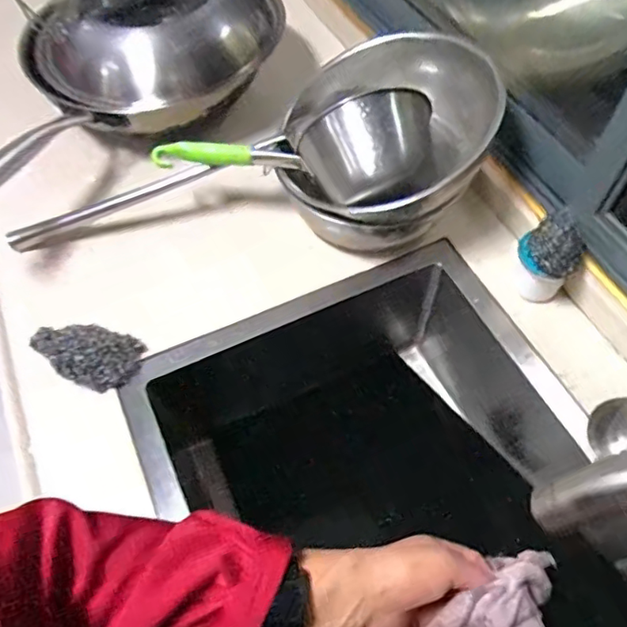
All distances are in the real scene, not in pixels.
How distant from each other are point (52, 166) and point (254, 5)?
339mm

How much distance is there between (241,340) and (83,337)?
15.9cm

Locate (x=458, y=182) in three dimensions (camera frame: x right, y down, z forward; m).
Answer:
(0.147, -0.132, 0.567)

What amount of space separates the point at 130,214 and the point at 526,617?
57.9 cm

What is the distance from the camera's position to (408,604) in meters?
0.385

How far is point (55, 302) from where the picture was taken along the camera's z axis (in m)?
0.707

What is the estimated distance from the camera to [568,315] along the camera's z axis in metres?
0.618

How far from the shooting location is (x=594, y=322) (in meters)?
0.588

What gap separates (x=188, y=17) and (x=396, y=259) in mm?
381

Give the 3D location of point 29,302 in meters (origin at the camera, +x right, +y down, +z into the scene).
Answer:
(-0.349, -0.013, 0.690)

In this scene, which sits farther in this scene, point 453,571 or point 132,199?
point 132,199

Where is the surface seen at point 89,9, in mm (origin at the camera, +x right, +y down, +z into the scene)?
(-278, -378, 698)

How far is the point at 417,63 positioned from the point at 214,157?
251mm

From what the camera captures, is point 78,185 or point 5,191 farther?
point 78,185

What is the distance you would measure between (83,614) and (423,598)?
0.218 metres

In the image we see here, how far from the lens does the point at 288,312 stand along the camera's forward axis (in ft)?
2.037

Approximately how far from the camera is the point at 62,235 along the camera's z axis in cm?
66.2

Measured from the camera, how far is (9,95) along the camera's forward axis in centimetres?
129.4

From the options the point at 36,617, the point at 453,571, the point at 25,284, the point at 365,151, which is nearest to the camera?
the point at 36,617

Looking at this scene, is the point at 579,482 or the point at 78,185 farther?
the point at 78,185

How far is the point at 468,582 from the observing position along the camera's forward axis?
0.404 metres

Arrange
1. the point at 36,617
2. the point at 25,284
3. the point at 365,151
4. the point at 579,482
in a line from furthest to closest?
the point at 25,284 > the point at 365,151 > the point at 36,617 > the point at 579,482

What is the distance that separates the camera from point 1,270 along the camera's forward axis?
0.663 metres
